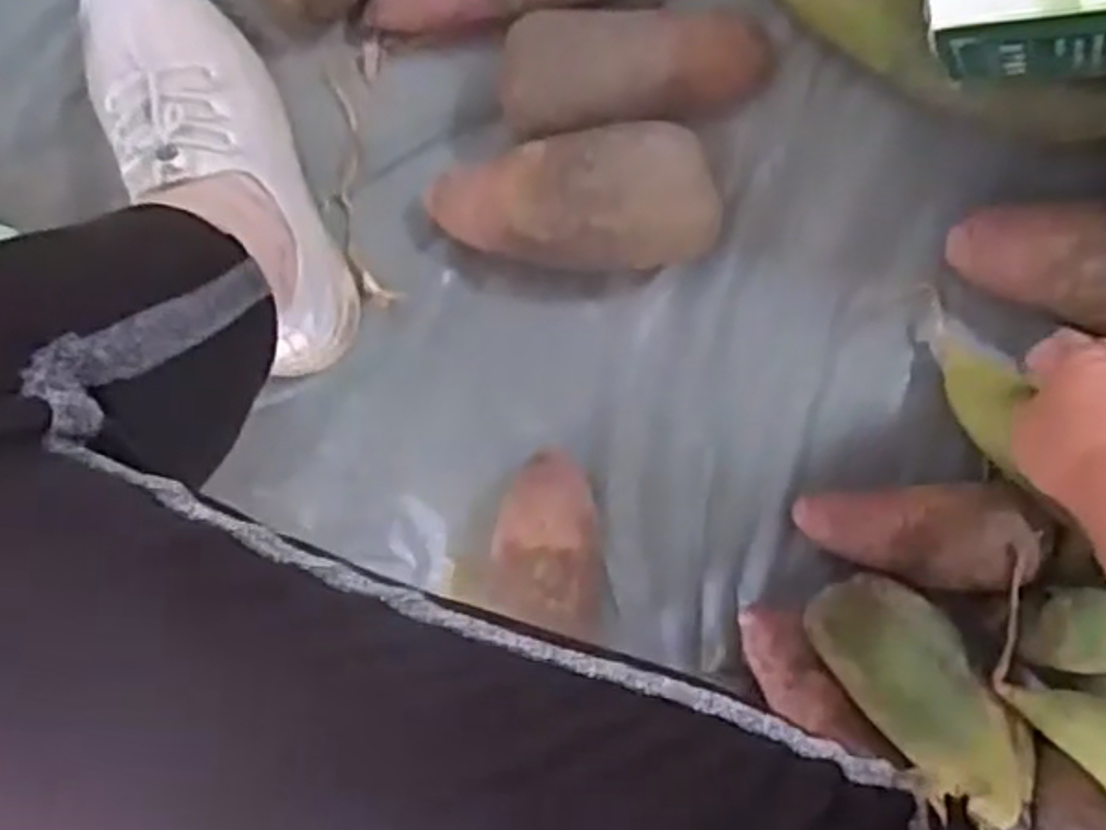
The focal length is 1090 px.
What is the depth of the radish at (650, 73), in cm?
62.5
